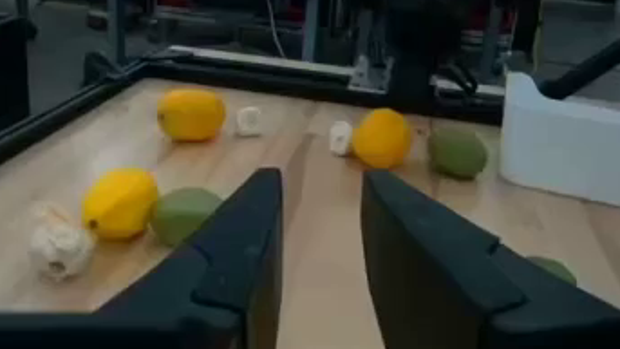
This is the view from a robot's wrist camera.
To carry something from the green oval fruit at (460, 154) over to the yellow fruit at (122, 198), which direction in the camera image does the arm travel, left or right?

Left

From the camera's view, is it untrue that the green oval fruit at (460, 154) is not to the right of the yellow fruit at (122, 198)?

Yes

